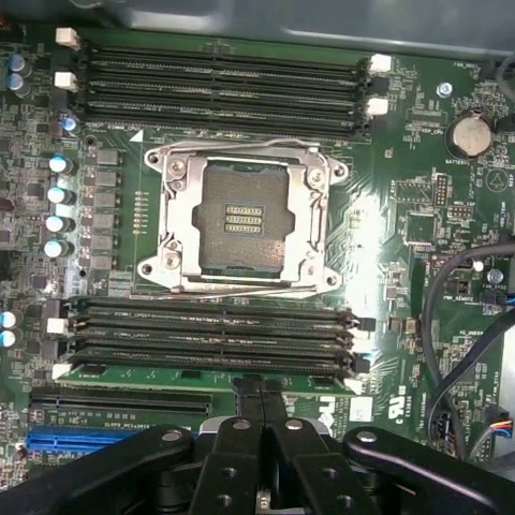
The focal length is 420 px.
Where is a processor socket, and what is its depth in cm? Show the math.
Pixel: (244, 214)
Opposite edges: (160, 212), (326, 220)
Size in the image = √((326 - 160)² + (220 - 212)²) = 166 px
Actual size ≈ 8.3 cm
Distance from the camera = focal length × actual size / size in the image = 420 × 8.3 / 166 = 21.0 cm
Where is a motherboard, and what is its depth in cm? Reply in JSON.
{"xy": [189, 214], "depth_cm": 20.6}
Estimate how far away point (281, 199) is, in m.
0.213
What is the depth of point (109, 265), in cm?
20.7
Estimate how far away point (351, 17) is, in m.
0.191
